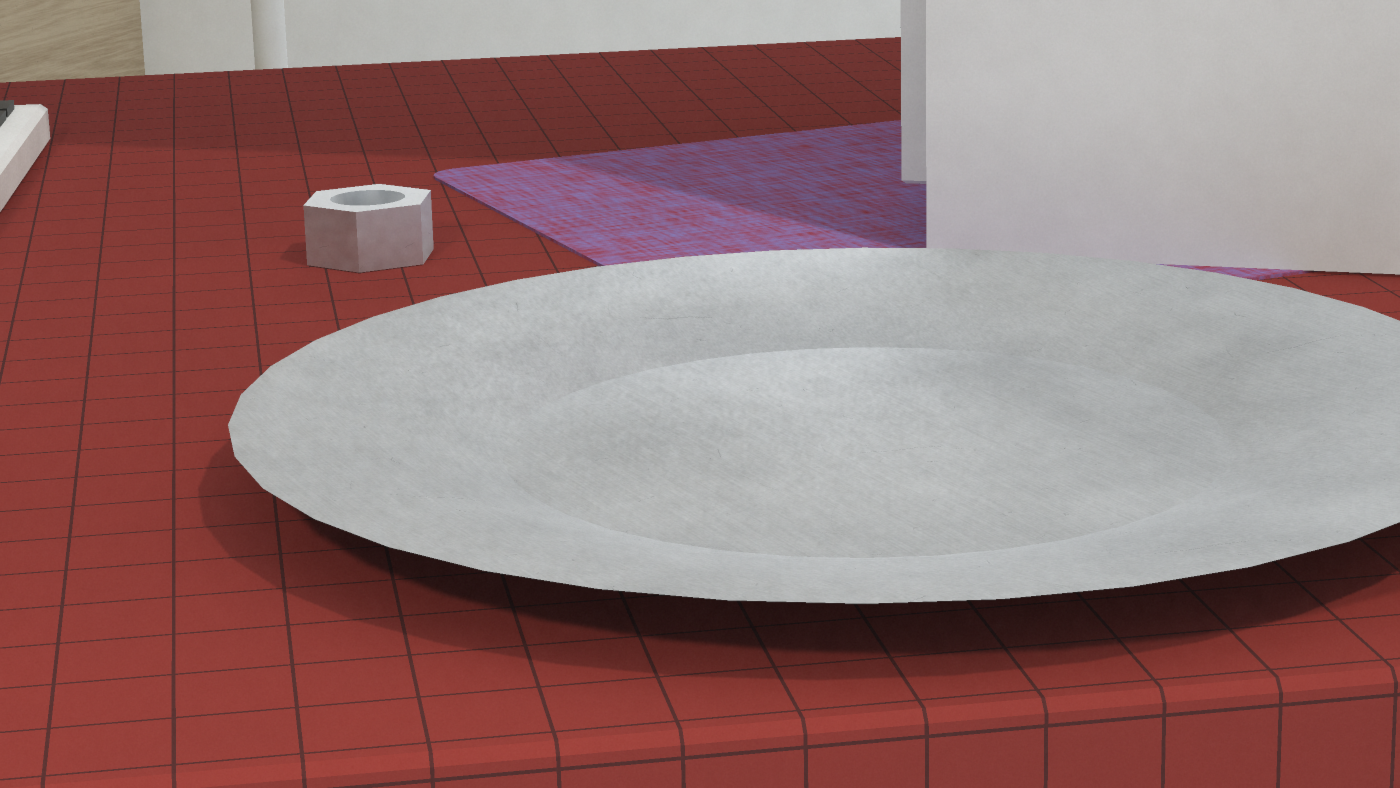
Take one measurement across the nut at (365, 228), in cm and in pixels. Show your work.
Real size ≈ 3.4 cm
Opposite edges: (305, 232), (431, 224)
Apparent size = sqrt((431 - 305)^2 + (232 - 224)^2) = 126 px
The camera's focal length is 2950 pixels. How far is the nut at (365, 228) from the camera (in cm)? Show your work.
Distance from the camera = focal length * real size / apparent size = 2950 * 3.4 / 126 = 79.6 cm
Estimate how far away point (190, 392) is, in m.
0.685
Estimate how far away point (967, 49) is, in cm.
78.1
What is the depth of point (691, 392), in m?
0.657
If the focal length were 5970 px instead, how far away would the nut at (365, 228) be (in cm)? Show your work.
Distance from the camera = focal length * real size / apparent size = 5970 * 3.4 / 126 = 161.1 cm
